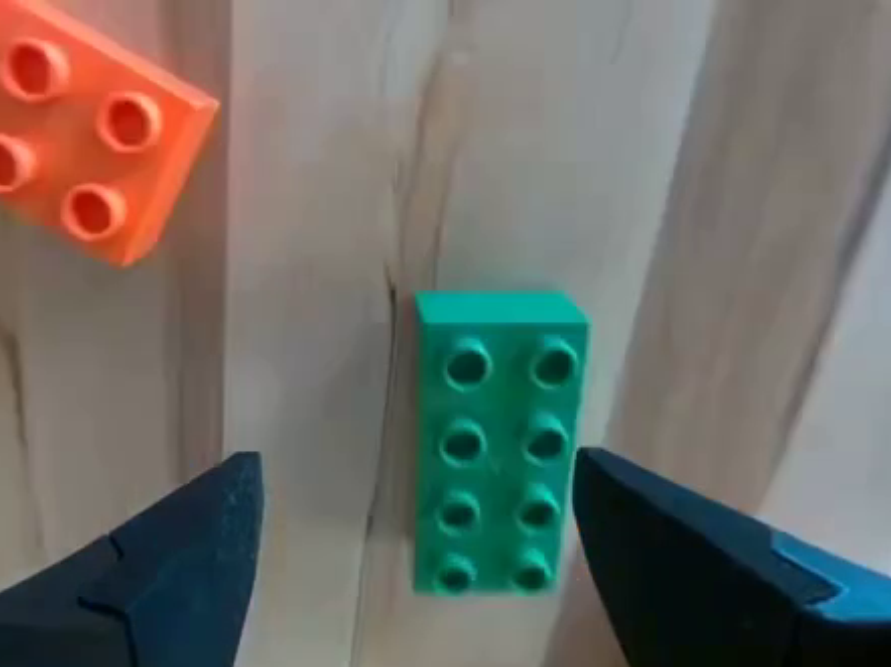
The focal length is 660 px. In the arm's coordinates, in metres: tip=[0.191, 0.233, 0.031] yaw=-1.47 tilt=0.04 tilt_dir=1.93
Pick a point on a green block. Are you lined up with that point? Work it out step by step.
Green block: pixel (498, 468)
Spot straight below the gripper: (421, 417)
Offset right in the picture ≈ 0.017 m
Offset up in the picture ≈ -0.012 m
Picture right, in the arm's axes = (cos(yaw), sin(yaw)) = (cos(-1.47), sin(-1.47)) = (0.101, -0.995)
Picture up, in the arm's axes = (-sin(yaw), cos(yaw)) = (0.995, 0.101)
Move = offset right × picture right + offset up × picture up = 0.017 × (0.101, -0.995) + (-0.012) × (0.995, 0.101) = (-0.010, -0.018) m
Goal = tip + move = (0.191, 0.233) + (-0.010, -0.018) = (0.181, 0.215) m
Distance to move = √((-0.010)² + (-0.018)²) = 0.021 m
Lined up (within 0.02 m)? 0.021 ≥ 0.02, so no
